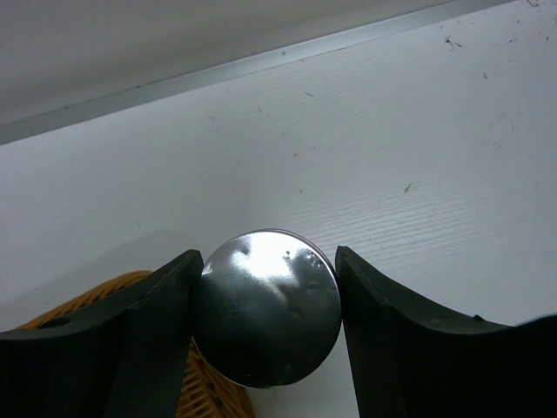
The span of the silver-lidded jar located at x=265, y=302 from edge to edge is 5.2 centimeters.
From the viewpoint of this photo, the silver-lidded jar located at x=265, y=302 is 11.7 centimeters away.
